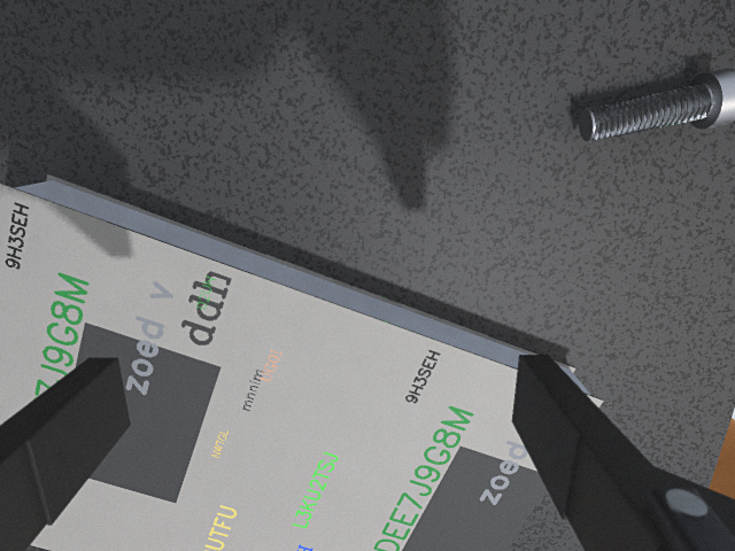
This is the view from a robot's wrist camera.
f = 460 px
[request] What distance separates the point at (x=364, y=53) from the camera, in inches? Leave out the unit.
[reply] 6.3
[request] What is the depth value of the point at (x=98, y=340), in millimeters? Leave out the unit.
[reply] 167
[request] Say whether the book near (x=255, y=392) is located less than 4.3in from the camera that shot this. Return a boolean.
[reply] False
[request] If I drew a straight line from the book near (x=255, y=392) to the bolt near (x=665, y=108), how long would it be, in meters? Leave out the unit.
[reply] 0.177
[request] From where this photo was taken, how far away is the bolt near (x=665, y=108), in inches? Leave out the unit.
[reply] 6.1
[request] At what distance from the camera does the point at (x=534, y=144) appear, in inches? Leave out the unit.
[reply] 6.7
